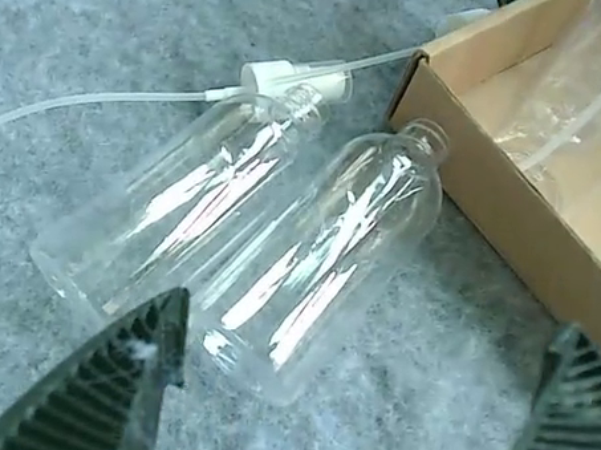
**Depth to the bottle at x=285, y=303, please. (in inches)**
Approximately 8.0 in.

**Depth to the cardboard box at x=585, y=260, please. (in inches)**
Approximately 7.3 in.

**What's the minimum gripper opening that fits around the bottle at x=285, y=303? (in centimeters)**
Approximately 4.6 cm.

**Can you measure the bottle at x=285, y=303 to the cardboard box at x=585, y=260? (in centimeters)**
Approximately 9.5 cm.

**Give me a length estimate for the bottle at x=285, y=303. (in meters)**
Approximately 0.117 m.

